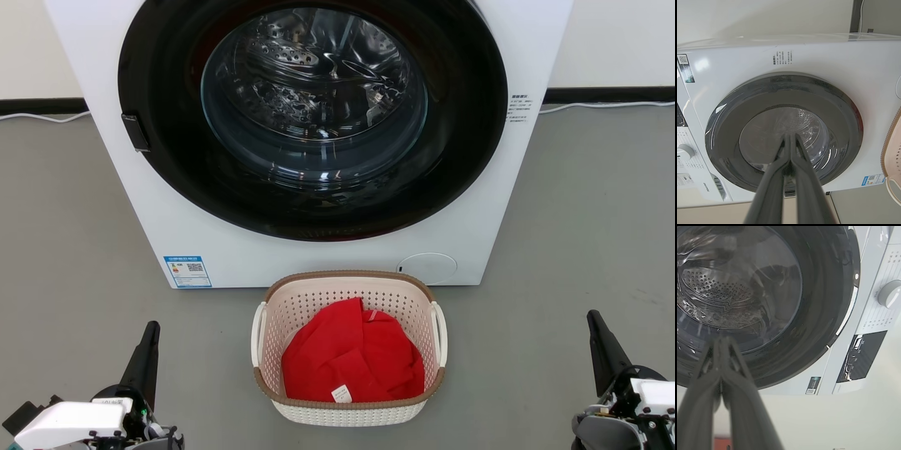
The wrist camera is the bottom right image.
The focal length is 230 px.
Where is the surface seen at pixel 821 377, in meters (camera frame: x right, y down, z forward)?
(0.074, 0.096, 0.624)

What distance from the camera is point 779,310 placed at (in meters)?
0.482

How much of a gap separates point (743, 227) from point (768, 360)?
0.937 ft

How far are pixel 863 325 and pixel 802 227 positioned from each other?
0.872 ft

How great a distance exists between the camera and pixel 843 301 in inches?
17.94

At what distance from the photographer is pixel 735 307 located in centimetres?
48.4

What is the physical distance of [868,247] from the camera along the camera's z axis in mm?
429

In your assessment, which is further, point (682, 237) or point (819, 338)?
point (819, 338)

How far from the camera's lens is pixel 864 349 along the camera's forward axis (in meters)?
0.586

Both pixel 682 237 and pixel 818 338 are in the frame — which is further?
pixel 818 338

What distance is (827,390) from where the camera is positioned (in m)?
0.655

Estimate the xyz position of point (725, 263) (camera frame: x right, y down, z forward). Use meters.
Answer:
(-0.123, -0.148, 0.423)

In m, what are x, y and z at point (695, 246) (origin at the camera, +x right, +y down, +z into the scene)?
(-0.172, -0.173, 0.384)

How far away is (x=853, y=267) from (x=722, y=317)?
0.277m

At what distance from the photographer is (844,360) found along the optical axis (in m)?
0.598

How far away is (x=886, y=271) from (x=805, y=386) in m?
0.331

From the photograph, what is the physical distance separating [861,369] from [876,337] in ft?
0.327

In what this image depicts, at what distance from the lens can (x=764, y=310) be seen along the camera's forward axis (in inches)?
19.17

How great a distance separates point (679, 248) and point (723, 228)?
0.303 feet

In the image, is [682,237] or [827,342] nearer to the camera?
[682,237]

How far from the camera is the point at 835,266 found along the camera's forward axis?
1.345 ft
